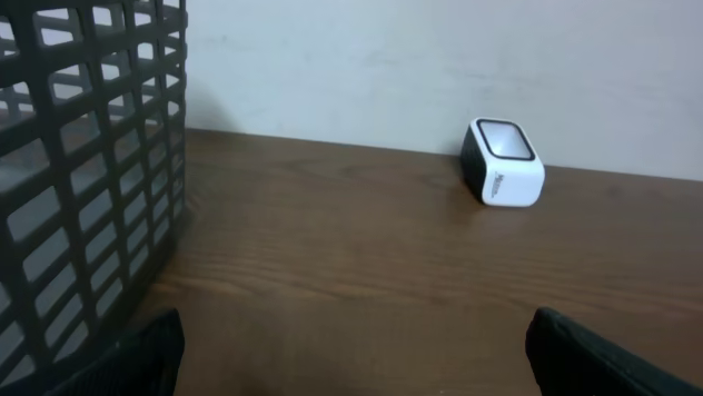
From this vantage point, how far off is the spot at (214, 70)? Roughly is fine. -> about 21in
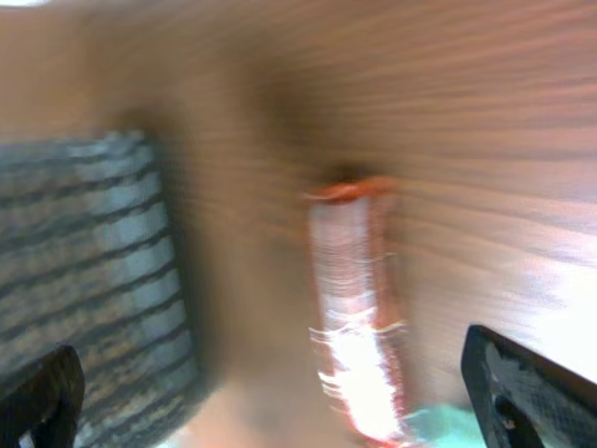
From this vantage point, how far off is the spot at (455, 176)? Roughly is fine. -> about 7in
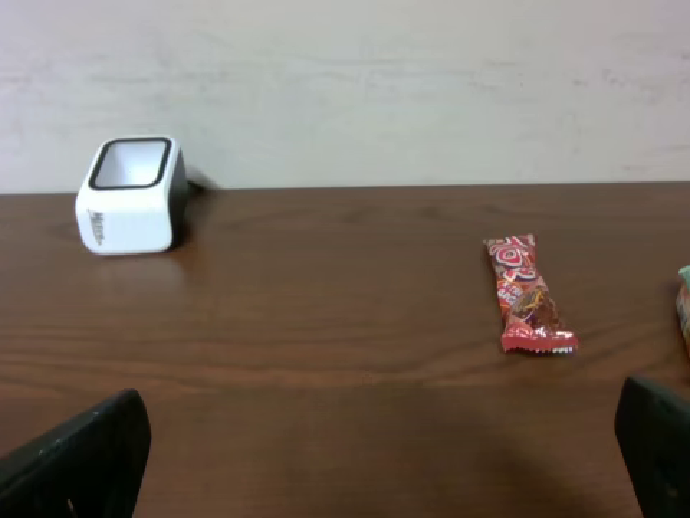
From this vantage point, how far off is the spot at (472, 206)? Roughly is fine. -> about 22in
